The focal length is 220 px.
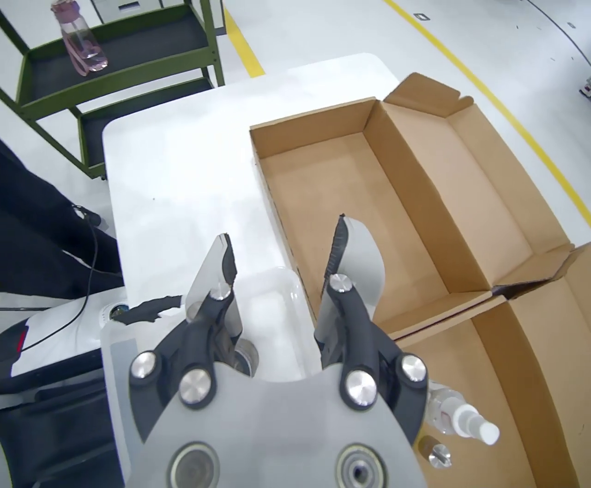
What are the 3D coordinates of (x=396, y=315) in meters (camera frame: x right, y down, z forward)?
(0.152, 0.111, 0.296)

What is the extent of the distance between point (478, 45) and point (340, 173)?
2136 mm

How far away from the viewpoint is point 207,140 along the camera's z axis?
15.36 inches

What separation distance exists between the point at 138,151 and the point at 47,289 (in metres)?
0.468

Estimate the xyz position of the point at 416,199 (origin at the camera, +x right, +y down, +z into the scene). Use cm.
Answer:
(19.3, -5.2, 31.8)

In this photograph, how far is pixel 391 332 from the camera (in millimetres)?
236

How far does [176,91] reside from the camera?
1.020 m

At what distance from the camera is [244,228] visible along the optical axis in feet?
1.109

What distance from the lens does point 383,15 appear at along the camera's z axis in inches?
59.83

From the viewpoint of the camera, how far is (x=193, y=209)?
349 mm

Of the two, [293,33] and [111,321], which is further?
[293,33]

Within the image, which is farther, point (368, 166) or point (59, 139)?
point (59, 139)

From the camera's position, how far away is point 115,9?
1.164m

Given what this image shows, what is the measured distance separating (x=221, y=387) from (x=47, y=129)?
1.794 meters

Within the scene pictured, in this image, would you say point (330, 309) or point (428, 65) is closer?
point (330, 309)

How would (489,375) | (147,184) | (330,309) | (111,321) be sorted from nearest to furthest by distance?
1. (330,309)
2. (111,321)
3. (489,375)
4. (147,184)

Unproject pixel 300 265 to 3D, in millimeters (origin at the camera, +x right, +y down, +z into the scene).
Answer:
(19, 43, 315)

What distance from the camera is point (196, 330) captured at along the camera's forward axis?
7.4cm

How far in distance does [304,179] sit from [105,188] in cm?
112.3

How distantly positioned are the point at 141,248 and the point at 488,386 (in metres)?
0.524

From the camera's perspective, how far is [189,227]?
339 mm

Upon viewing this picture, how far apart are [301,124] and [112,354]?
36.4 centimetres

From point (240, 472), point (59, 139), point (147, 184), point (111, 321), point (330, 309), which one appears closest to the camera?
point (240, 472)
